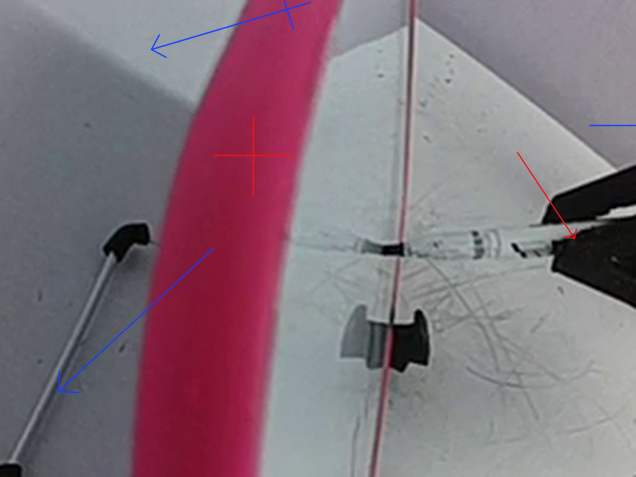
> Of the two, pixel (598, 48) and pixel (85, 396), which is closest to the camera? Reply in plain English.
Pixel (85, 396) is closer to the camera.
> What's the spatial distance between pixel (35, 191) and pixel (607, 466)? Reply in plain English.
Looks like 366mm.
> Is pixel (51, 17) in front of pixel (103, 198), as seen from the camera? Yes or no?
no
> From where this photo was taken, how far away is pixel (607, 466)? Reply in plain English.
Pixel (607, 466) sits about 438mm away.
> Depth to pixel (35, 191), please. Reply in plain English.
Roughly 375mm.
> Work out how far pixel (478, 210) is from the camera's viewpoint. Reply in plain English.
That's 548mm.
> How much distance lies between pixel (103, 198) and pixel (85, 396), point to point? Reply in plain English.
Roughly 119mm in a straight line.
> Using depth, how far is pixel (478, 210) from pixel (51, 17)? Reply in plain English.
It's about 324mm.
